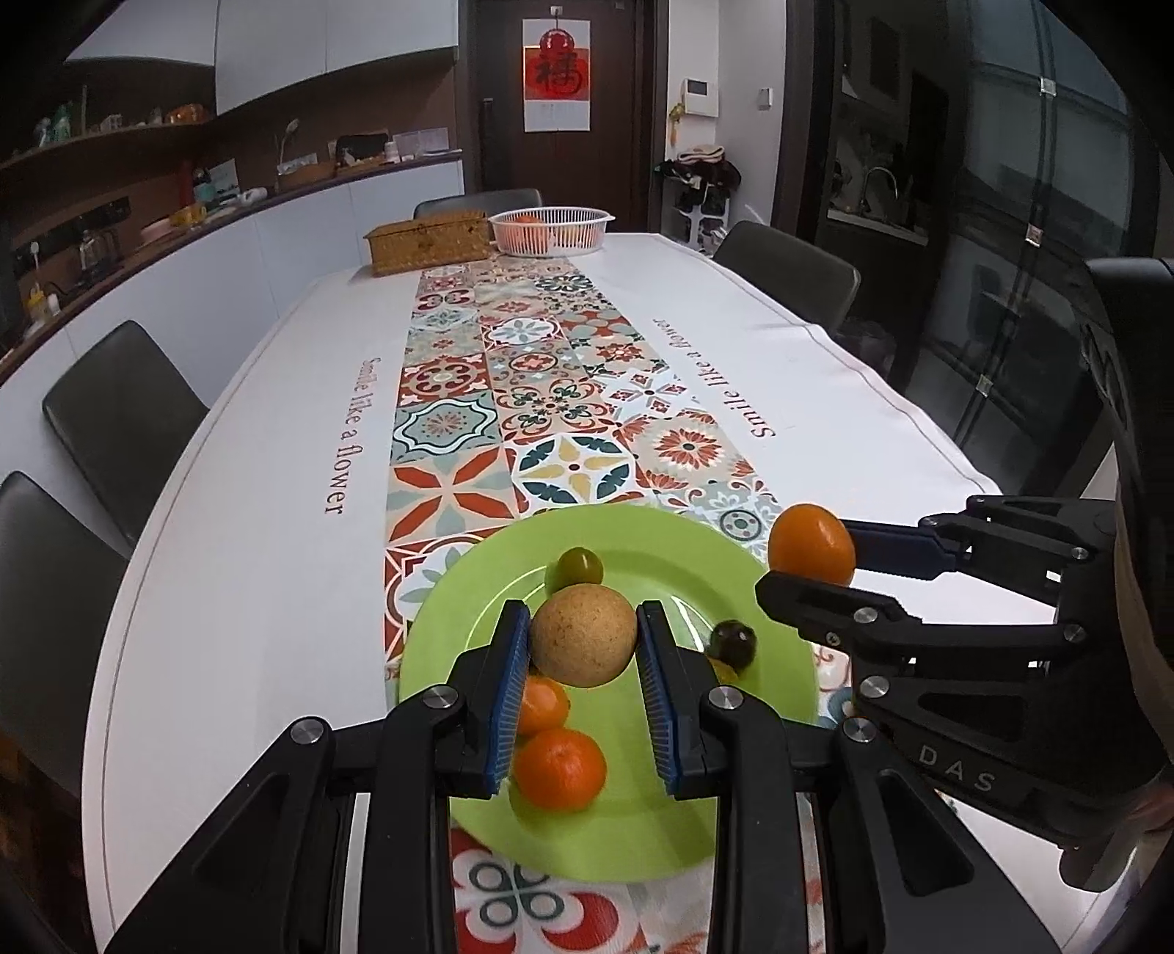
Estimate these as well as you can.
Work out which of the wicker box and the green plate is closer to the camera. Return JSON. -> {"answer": "green plate"}
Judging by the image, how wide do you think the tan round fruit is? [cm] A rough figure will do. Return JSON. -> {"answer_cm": 3}
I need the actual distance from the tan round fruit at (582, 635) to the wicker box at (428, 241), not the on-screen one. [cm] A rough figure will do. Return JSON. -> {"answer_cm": 93}
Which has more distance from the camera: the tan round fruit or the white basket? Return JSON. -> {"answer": "white basket"}
